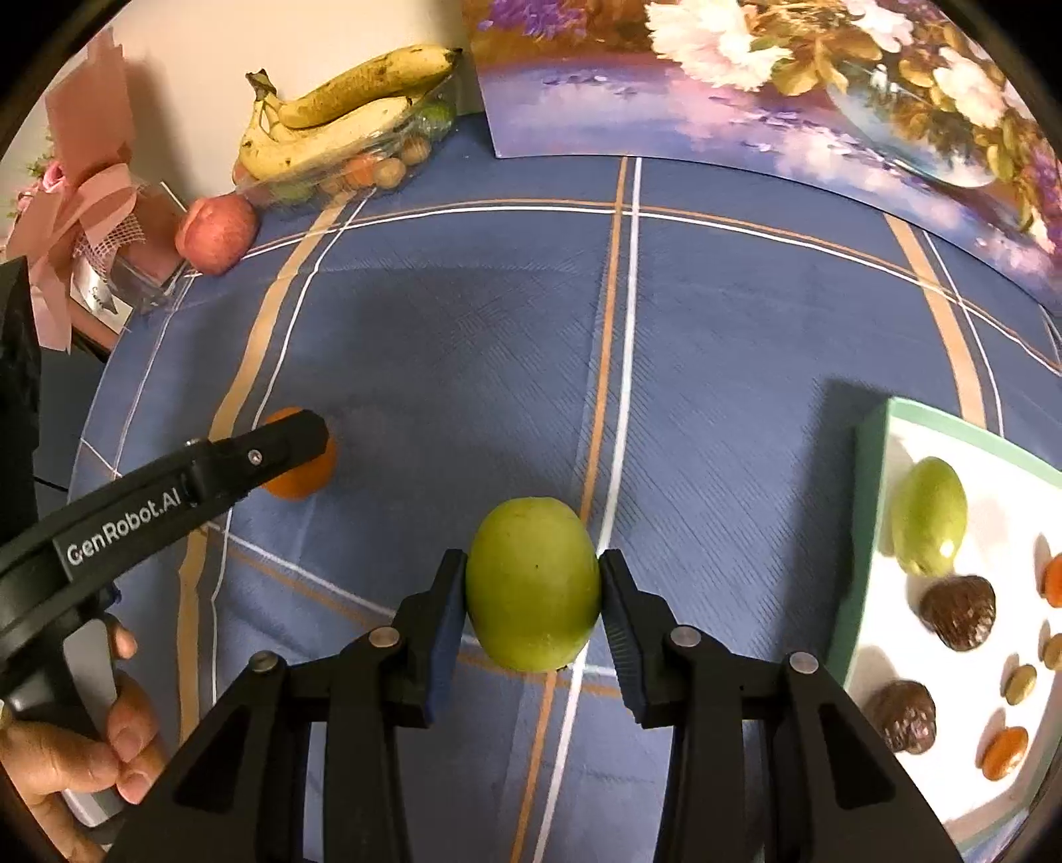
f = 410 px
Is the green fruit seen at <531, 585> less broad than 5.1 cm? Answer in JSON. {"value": true}
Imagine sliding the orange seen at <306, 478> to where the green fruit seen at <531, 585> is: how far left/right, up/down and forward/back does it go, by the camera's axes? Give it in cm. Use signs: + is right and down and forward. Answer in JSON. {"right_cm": 9.0, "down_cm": 2.3, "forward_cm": -5.0}
